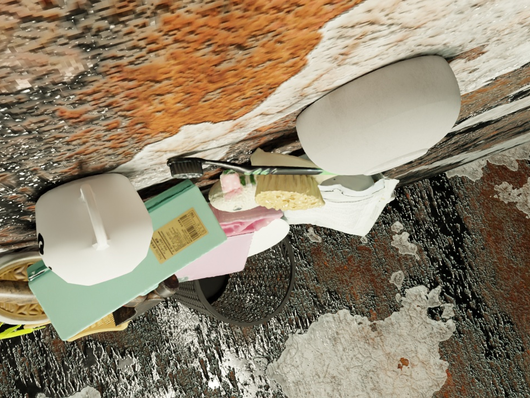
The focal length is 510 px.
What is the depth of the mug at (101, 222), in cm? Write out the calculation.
Opposite edges: (36, 229), (153, 229)
Physical size: about 9.1 cm
Apparent size = 153 - 36 = 117 px
Distance from the camera = focal length * physical size / apparent size = 510 * 9.1 / 117 = 39.7 cm
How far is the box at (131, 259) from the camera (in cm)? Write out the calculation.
Opposite edges: (29, 288), (198, 188)
Physical size: about 19.2 cm
Apparent size = sqrt((198 - 29)^2 + (288 - 188)^2) = 196 px
Distance from the camera = focal length * physical size / apparent size = 510 * 19.2 / 196 = 50.0 cm
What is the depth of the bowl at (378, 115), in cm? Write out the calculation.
Opposite edges: (302, 147), (458, 83)
Physical size: about 14.2 cm
Apparent size = sqrt((458 - 302)^2 + (147 - 83)^2) = 169 px
Distance from the camera = focal length * physical size / apparent size = 510 * 14.2 / 169 = 42.9 cm
